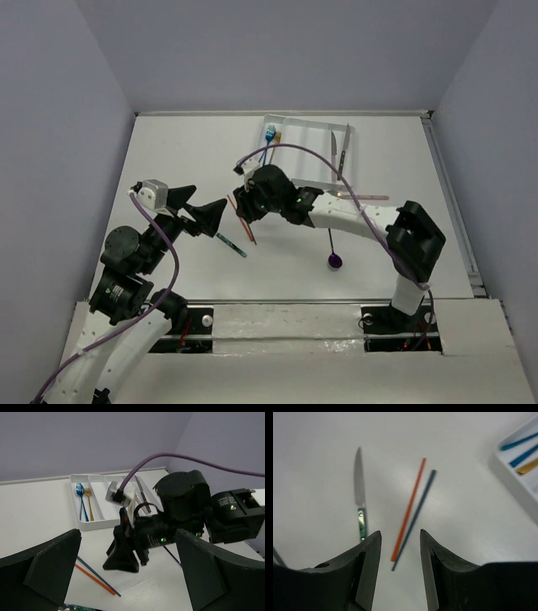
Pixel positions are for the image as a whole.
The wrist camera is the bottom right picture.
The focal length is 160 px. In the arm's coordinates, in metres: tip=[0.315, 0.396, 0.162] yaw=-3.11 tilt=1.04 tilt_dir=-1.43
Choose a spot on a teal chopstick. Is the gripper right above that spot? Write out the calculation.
Teal chopstick: at (414, 516)
Where the gripper would land: (418, 535)
Offset right in the image ≈ -0.006 m
Offset up in the image ≈ 0.033 m
Image right, in the arm's axes = (cos(yaw), sin(yaw)) = (cos(-3.11), sin(-3.11)) = (-1.000, -0.032)
Image up, in the arm's axes = (-sin(yaw), cos(yaw)) = (0.032, -1.000)
Move = offset right * image right + offset up * image up = -0.006 * (-1.000, -0.032) + 0.033 * (0.032, -1.000) = (0.007, -0.033) m
New position = tip + move = (0.315, 0.396) + (0.007, -0.033) = (0.322, 0.363) m
Length of the move = sqrt(0.007^2 + (-0.033)^2) = 0.034 m
Lined up (within 0.02 m)? 0.034 >= 0.02, so no
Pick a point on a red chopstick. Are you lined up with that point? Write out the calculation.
Red chopstick: at (408, 509)
Where the gripper would land: (418, 535)
Offset right in the image ≈ -0.018 m
Offset up in the image ≈ 0.046 m
Image right, in the arm's axes = (cos(yaw), sin(yaw)) = (cos(-3.11), sin(-3.11)) = (-1.000, -0.032)
Image up, in the arm's axes = (-sin(yaw), cos(yaw)) = (0.032, -1.000)
Move = offset right * image right + offset up * image up = -0.018 * (-1.000, -0.032) + 0.046 * (0.032, -1.000) = (0.019, -0.045) m
New position = tip + move = (0.315, 0.396) + (0.019, -0.045) = (0.334, 0.351) m
Length of the move = sqrt(0.019^2 + (-0.045)^2) = 0.049 m
Lined up (within 0.02 m)? 0.049 >= 0.02, so no
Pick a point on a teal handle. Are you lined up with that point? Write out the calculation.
Teal handle: at (362, 524)
Where the gripper would land: (418, 535)
Offset right in the image ≈ -0.103 m
Offset up in the image ≈ 0.023 m
Image right, in the arm's axes = (cos(yaw), sin(yaw)) = (cos(-3.11), sin(-3.11)) = (-1.000, -0.032)
Image up, in the arm's axes = (-sin(yaw), cos(yaw)) = (0.032, -1.000)
Move = offset right * image right + offset up * image up = -0.103 * (-1.000, -0.032) + 0.023 * (0.032, -1.000) = (0.104, -0.020) m
New position = tip + move = (0.315, 0.396) + (0.104, -0.020) = (0.419, 0.376) m
Length of the move = sqrt(0.104^2 + (-0.020)^2) = 0.106 m
Lined up (within 0.02 m)? 0.106 >= 0.02, so no
